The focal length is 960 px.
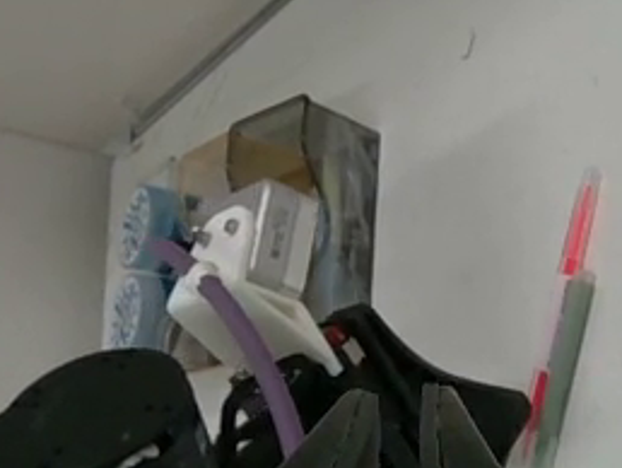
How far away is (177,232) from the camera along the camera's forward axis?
70.4 cm

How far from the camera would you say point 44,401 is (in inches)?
11.31

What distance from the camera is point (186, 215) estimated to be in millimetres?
689

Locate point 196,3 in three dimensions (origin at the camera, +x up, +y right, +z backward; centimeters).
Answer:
(18.9, -9.2, -81.3)

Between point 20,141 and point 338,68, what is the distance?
1.524 ft

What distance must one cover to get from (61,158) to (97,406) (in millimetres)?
790

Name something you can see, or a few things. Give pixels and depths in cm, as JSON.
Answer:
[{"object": "containers", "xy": [304, 145], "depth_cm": 57.3}]

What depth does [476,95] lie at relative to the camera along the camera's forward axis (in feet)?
1.791

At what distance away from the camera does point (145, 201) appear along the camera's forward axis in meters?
0.707

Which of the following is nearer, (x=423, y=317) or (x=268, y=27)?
(x=423, y=317)

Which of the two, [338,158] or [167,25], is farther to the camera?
[167,25]

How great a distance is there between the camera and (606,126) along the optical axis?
1.505ft

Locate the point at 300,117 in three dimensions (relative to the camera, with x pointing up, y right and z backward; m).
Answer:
(0.069, -0.005, -0.577)

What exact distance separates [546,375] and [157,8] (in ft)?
1.670

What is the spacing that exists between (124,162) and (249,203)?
2.096 feet

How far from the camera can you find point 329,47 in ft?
2.280

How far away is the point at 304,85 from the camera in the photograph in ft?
2.325

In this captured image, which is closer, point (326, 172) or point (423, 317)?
point (423, 317)
